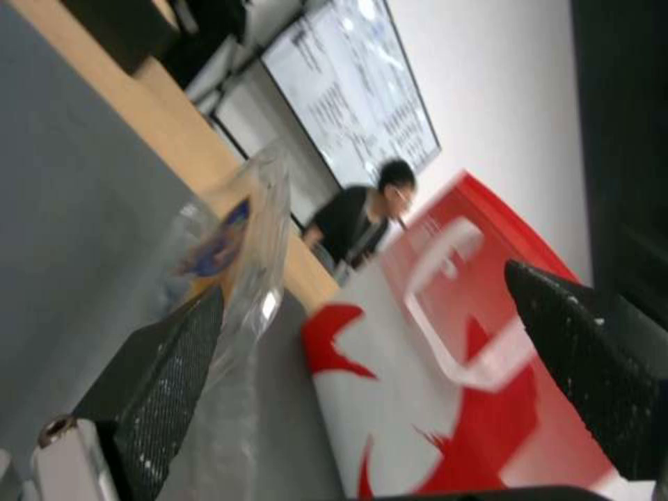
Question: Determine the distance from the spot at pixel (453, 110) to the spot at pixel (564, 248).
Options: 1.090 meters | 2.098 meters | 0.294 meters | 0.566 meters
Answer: 2.098 meters

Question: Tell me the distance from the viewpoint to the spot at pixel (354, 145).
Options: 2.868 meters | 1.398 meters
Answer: 2.868 meters

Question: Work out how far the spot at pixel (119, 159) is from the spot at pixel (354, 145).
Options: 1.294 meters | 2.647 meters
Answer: 2.647 meters

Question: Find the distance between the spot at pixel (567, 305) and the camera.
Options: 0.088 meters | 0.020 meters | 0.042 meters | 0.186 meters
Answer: 0.088 meters

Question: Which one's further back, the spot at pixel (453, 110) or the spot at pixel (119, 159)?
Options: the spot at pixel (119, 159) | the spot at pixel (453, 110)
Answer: the spot at pixel (453, 110)

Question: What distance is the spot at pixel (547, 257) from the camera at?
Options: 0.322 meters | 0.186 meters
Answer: 0.322 meters

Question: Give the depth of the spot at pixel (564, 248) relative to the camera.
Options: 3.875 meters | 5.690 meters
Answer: 3.875 meters

